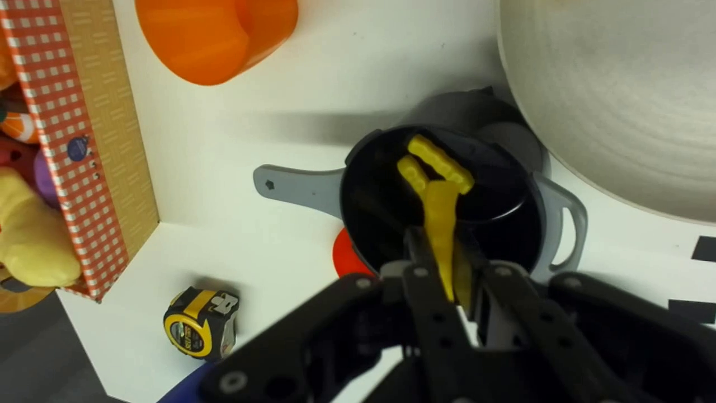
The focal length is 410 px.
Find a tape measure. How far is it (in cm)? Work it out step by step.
Position in the image: (201, 324)
Opposite edges: (195, 358), (204, 289)
Size in pixels = sqrt((204 - 195)^2 + (358 - 289)^2) = 70 px
Actual size: about 7.5 cm
Depth = focal length * actual size / size in pixels = 410 * 7.5 / 70 = 43.9 cm
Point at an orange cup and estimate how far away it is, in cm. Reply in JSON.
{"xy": [218, 38], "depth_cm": 28.2}
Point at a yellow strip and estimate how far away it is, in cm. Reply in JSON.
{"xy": [439, 209], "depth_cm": 17.7}
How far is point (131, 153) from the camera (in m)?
0.375
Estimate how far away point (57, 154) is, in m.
0.299
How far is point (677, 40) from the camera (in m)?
0.217
